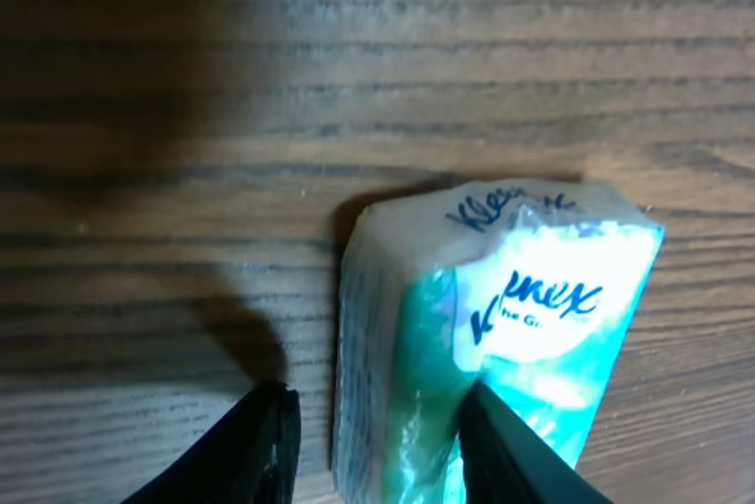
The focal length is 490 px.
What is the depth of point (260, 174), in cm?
7.7
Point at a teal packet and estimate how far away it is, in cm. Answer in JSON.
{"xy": [497, 268], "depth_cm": 7.5}
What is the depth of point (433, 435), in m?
0.08
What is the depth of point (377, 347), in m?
0.08
